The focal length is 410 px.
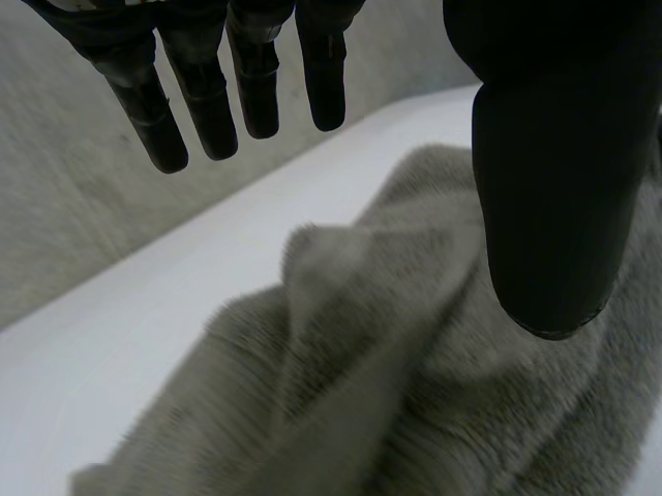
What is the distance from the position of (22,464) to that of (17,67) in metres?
0.467

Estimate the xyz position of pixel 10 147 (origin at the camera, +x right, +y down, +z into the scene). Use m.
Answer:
(-0.405, -0.132, 0.507)

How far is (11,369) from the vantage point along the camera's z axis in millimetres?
424

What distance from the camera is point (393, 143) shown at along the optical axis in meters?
0.630

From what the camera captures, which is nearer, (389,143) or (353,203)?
(353,203)

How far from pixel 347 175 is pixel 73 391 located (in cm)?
40.8

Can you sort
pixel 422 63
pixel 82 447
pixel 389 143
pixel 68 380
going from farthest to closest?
pixel 422 63 → pixel 389 143 → pixel 68 380 → pixel 82 447

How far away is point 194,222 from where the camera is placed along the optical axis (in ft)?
2.101

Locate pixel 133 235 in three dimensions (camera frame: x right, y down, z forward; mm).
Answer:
(-300, -25, 612)

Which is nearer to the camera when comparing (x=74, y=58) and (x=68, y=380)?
(x=68, y=380)

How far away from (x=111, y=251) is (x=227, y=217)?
0.580 ft

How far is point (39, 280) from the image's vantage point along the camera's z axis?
0.545 meters

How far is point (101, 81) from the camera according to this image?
55.6 cm

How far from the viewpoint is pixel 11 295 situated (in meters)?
0.527

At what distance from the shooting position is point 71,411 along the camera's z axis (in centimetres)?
32.6

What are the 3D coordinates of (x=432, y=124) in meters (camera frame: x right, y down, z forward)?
(0.159, -0.200, 0.637)

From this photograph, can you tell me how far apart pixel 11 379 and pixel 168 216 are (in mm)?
305

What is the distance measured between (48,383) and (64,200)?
281 millimetres

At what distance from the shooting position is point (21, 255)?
1.733 feet

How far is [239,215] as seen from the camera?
596 millimetres

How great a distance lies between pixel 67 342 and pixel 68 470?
0.198 meters

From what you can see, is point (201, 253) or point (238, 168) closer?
point (201, 253)

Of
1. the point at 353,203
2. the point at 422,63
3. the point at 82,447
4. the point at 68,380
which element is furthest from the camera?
the point at 422,63
